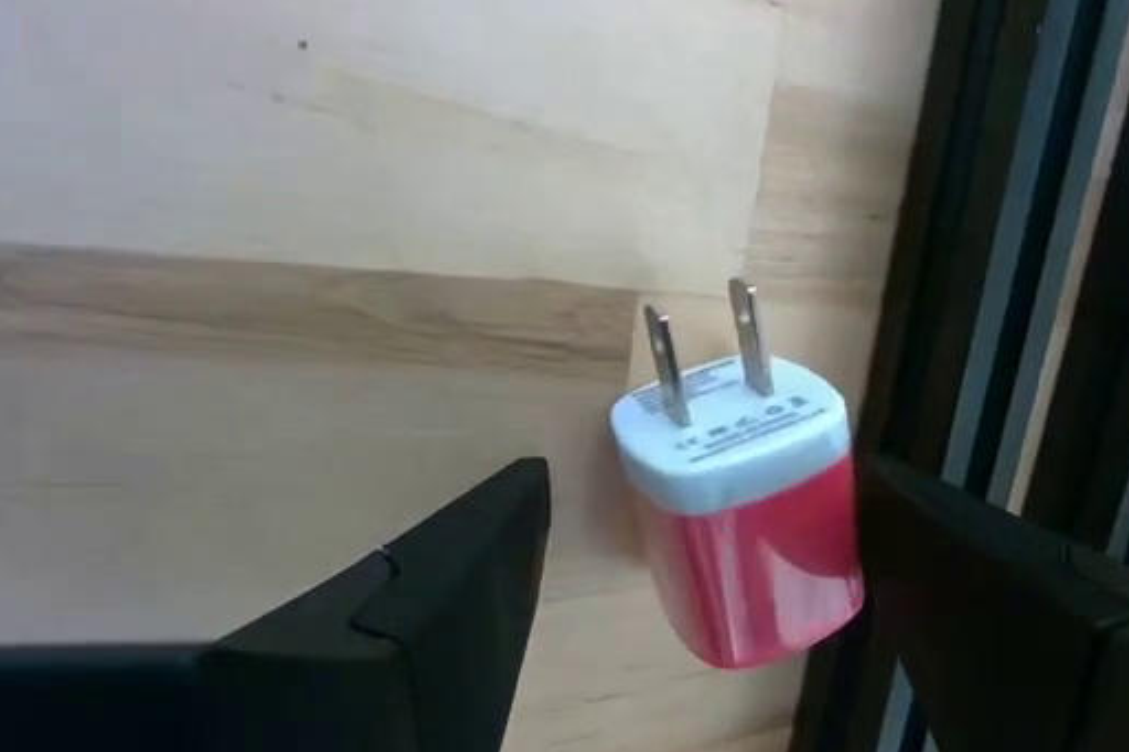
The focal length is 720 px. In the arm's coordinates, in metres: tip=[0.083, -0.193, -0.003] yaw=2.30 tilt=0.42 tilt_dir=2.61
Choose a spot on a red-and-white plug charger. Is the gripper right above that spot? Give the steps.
Red-and-white plug charger: pixel (730, 431)
Going straight down, the gripper lands at: (717, 495)
Offset right in the image: about -0.004 m
Offset up in the image: about 0.014 m
Image right, in the arm's axes = (cos(yaw), sin(yaw)) = (cos(2.30), sin(2.30)) = (-0.666, 0.746)
Image up, in the arm's axes = (-sin(yaw), cos(yaw)) = (-0.746, -0.666)
Move = offset right * image right + offset up * image up = -0.004 * (-0.666, 0.746) + 0.014 * (-0.746, -0.666) = (-0.008, -0.012) m
Target = tip + move = (0.083, -0.193) + (-0.008, -0.012) = (0.075, -0.205) m
Distance to move = sqrt((-0.008)^2 + (-0.012)^2) = 0.014 m
Lined up (within 0.02 m)? 0.014 < 0.02, so yes
